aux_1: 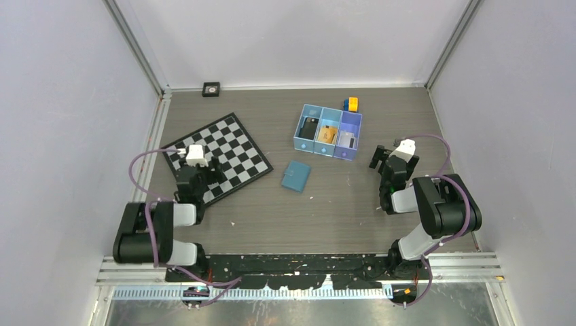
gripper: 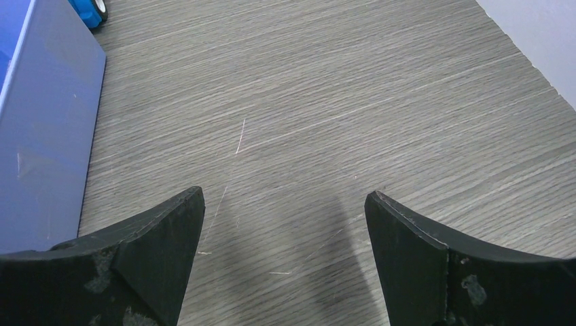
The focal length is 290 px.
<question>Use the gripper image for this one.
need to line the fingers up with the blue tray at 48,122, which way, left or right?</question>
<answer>left</answer>
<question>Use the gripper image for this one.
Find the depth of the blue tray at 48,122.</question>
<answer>16.1cm</answer>
